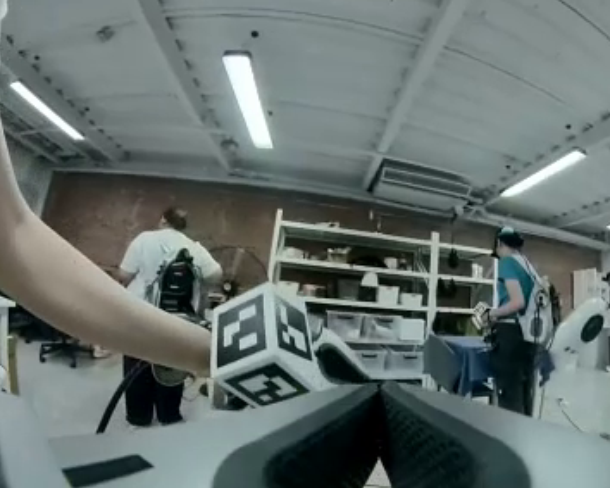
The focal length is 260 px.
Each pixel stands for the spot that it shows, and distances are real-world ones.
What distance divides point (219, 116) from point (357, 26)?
189.2 centimetres

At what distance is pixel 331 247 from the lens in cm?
345.0

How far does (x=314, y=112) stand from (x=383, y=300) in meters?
2.177

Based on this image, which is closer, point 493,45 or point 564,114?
point 493,45

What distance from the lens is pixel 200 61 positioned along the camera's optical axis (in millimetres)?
2090

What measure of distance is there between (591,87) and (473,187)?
2220 mm

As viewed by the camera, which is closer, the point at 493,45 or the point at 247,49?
the point at 493,45

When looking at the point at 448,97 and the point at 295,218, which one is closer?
the point at 448,97

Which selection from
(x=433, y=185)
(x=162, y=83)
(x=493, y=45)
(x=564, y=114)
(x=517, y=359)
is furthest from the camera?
(x=433, y=185)

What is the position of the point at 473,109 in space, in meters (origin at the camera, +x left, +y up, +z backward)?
(-1.458, 1.282, -1.904)

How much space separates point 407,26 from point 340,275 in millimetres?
2681

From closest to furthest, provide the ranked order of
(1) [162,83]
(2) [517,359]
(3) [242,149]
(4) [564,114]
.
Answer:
(2) [517,359] → (4) [564,114] → (1) [162,83] → (3) [242,149]

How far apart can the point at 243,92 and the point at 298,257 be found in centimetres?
178.4

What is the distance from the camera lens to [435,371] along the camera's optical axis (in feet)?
5.525

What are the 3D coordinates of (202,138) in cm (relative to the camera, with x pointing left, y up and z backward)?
(135.9, 133.4, -332.5)

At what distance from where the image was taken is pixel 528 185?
2113 millimetres

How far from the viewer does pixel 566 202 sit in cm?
277.7

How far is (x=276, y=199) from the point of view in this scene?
147.00 inches

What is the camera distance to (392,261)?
3054 mm

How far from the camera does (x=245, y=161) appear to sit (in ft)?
12.374

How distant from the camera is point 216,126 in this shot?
10.018 ft

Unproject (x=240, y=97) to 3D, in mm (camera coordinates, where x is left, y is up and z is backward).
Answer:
(549, 1135, -1970)

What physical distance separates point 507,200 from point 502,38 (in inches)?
114.92
